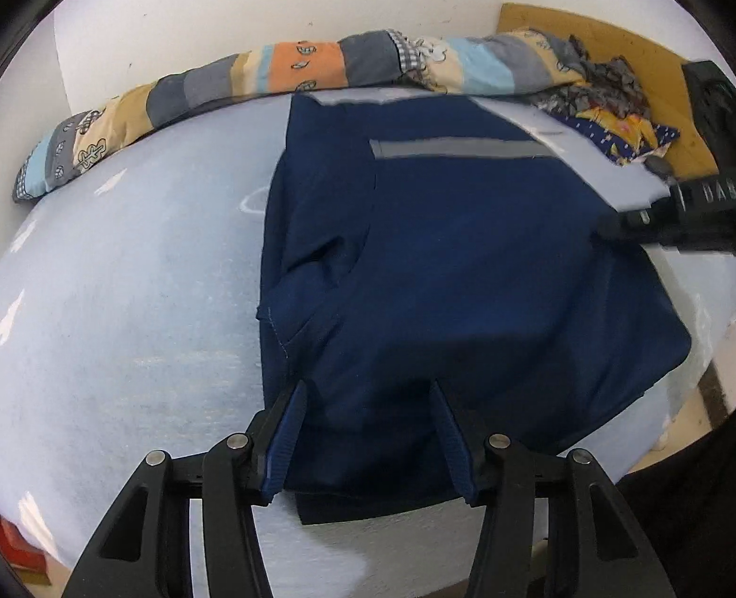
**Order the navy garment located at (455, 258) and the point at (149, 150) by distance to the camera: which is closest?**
the navy garment located at (455, 258)

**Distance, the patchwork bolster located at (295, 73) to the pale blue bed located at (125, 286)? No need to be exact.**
572 mm

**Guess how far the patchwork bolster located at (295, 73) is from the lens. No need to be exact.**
484 mm

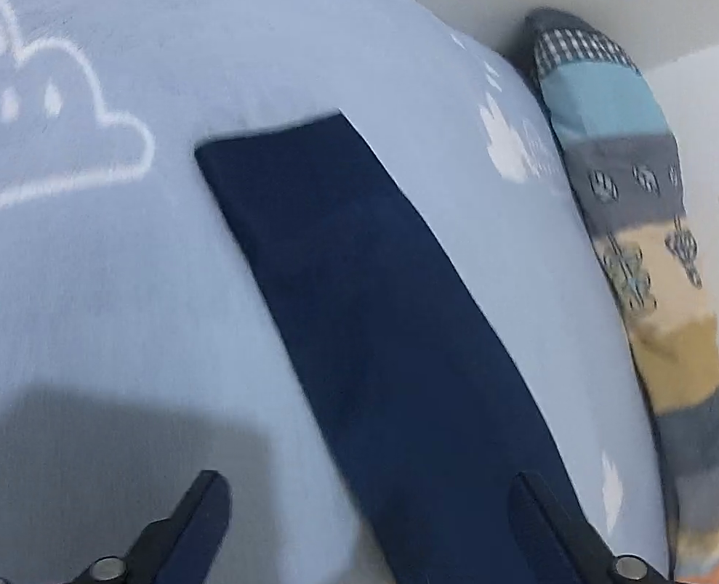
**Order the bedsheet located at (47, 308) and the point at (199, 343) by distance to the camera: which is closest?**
the bedsheet located at (47, 308)

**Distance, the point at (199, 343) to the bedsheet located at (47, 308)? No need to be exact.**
48 mm

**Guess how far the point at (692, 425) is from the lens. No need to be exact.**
500 mm

